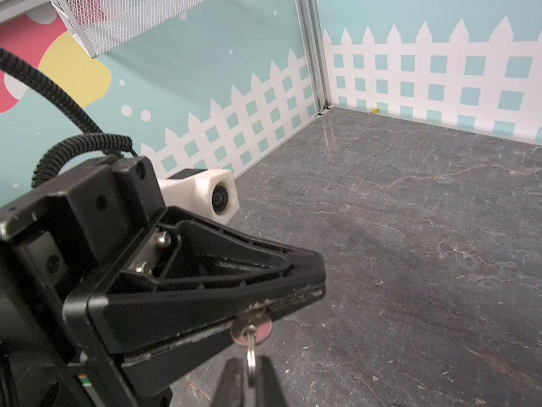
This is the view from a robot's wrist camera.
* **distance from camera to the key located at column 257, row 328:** 0.11 m
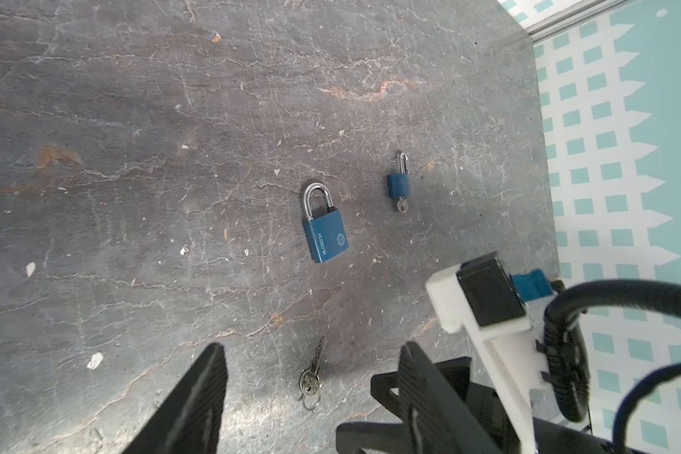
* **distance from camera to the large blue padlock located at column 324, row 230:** 0.28 m
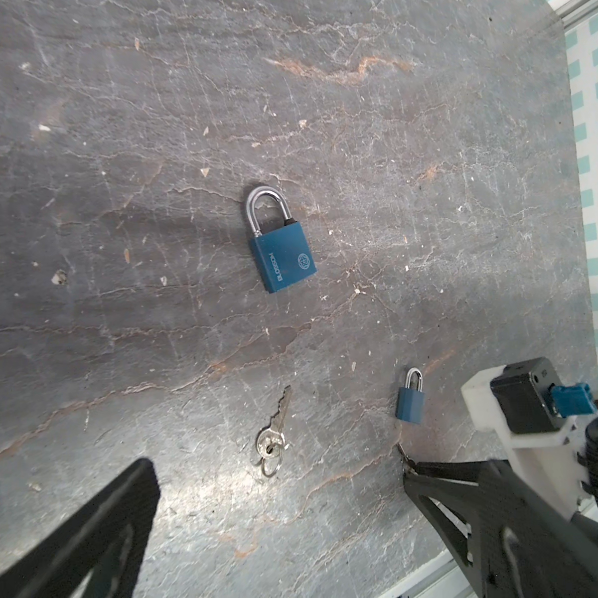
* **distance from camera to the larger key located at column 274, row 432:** 0.21 m
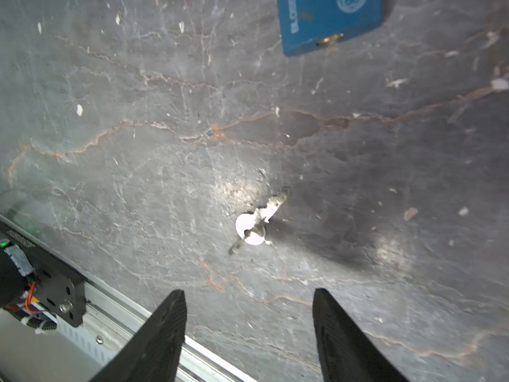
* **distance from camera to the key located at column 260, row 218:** 0.13 m
